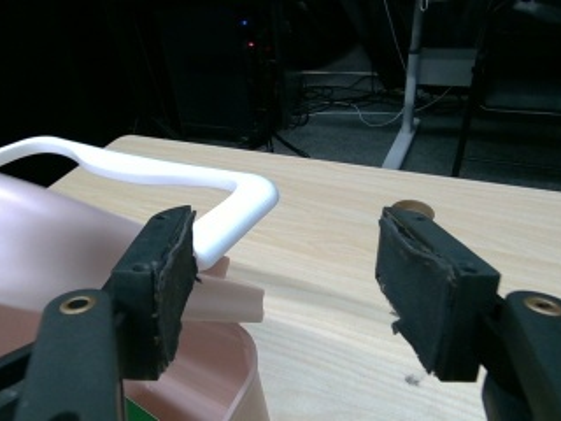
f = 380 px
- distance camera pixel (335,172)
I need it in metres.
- 0.541 metres.
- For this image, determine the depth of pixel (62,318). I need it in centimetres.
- 6.0 centimetres.
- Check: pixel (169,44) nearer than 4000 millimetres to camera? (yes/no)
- Yes.
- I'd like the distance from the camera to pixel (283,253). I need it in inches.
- 17.0 inches.
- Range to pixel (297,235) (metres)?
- 0.451 metres.
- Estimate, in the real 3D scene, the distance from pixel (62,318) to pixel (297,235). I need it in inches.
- 15.5 inches.
